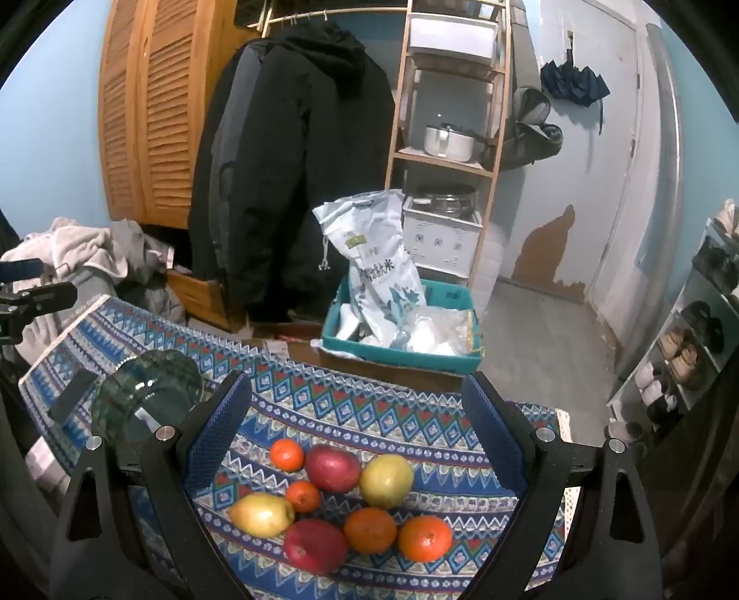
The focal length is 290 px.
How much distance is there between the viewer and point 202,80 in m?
0.523

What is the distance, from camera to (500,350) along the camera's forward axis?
1.129 metres

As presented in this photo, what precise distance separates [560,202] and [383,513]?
1645 mm

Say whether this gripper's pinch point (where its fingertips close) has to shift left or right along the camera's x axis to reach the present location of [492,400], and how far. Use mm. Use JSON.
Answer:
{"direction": "right", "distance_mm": 46}

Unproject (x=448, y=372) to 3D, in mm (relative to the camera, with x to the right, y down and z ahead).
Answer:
(199, 160, 586)

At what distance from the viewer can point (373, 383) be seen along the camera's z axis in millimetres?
473

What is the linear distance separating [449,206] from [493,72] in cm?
46.1

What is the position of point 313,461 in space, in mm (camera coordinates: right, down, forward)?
(-56, 206, 316)

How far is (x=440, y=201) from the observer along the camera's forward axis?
80.7 centimetres

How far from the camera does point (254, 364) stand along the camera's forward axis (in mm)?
464

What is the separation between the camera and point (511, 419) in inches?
2.99

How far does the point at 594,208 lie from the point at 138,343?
6.710ft

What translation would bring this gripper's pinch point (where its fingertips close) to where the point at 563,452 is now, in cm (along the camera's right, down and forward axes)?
(5.9, 0.9, -7.1)

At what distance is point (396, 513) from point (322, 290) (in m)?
0.566

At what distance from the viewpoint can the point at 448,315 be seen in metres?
0.580

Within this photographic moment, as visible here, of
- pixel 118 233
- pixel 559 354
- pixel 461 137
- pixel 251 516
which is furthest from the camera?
pixel 559 354

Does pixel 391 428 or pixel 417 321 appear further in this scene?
pixel 417 321

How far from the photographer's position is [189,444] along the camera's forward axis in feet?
0.209

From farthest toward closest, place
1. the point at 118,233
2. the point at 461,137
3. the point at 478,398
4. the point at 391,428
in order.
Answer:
the point at 118,233
the point at 461,137
the point at 391,428
the point at 478,398

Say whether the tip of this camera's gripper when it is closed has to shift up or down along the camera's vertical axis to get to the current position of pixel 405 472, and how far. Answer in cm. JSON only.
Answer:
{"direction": "down", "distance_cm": 18.4}

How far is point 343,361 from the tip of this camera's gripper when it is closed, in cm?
49.8

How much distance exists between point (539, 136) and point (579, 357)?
3.566ft

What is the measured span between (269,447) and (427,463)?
23.7cm

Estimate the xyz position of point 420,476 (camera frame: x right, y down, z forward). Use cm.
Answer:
(9.2, 26.1, 35.3)

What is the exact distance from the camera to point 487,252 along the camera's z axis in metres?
1.044

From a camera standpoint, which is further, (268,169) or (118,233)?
(118,233)

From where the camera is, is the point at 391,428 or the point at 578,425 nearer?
the point at 391,428
